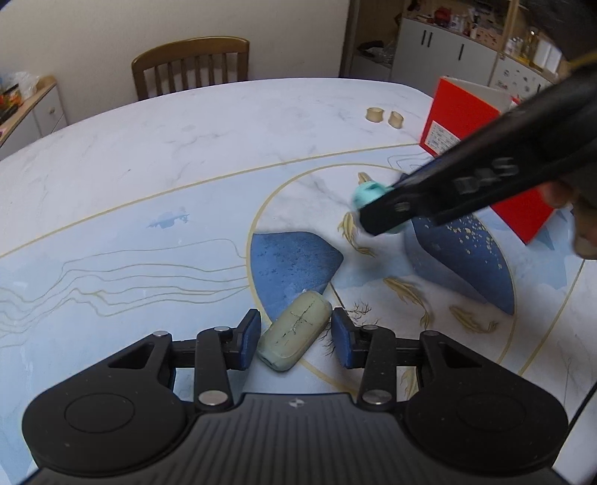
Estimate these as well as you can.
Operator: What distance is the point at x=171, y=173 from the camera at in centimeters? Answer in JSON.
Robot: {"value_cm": 26.8}
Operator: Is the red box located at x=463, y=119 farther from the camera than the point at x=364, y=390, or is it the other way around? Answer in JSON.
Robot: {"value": "red box located at x=463, y=119"}
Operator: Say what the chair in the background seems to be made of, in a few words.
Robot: Brown wood
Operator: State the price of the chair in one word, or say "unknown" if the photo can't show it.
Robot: Unknown
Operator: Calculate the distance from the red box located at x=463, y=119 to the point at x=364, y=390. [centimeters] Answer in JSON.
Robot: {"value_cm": 34.5}
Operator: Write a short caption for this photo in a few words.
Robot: Gripper closing around a small pale-green block
